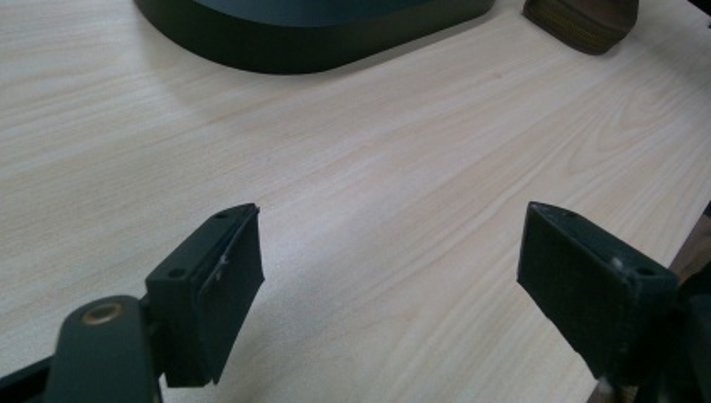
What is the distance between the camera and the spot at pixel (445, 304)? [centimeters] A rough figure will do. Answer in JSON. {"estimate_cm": 15}
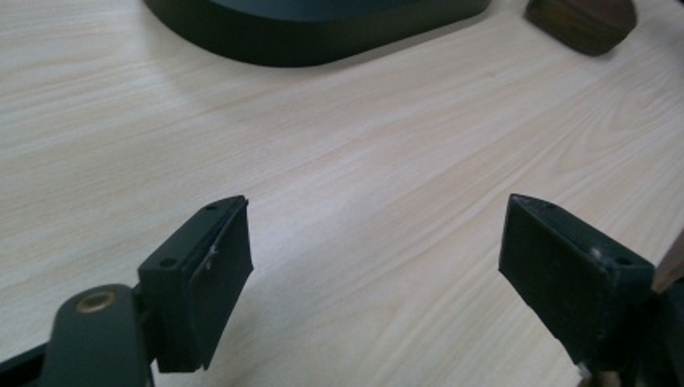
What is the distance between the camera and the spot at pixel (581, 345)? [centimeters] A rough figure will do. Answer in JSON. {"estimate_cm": 7}
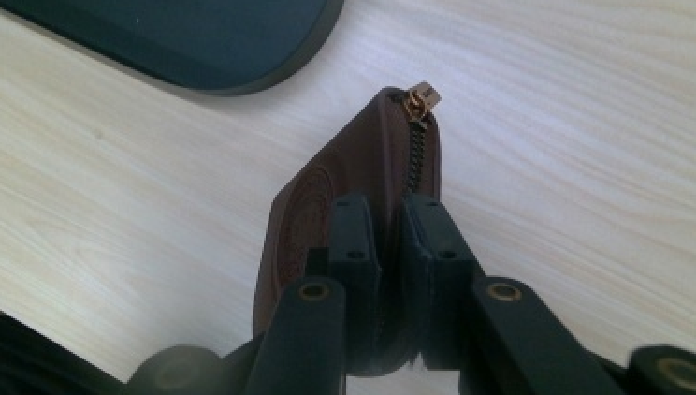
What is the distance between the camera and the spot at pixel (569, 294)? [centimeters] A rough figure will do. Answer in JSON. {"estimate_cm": 24}
